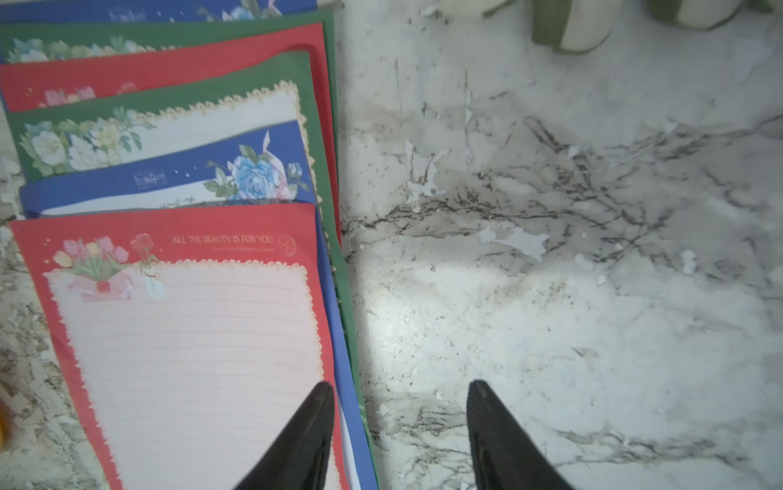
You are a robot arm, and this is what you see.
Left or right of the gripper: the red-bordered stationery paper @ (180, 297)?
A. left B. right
A. left
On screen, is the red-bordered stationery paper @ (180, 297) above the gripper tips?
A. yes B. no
A. yes
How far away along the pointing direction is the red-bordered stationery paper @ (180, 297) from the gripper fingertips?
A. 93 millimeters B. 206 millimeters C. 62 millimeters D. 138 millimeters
C. 62 millimeters
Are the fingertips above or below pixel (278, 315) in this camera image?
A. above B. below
B. below
